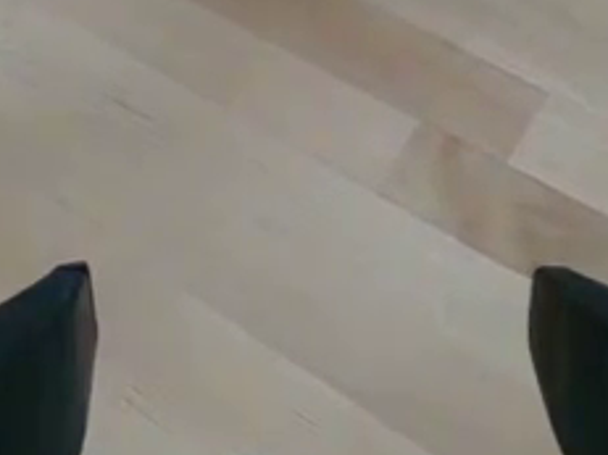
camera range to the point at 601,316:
9.3 centimeters
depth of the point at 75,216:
43.9 centimeters
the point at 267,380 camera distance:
40.3 centimeters
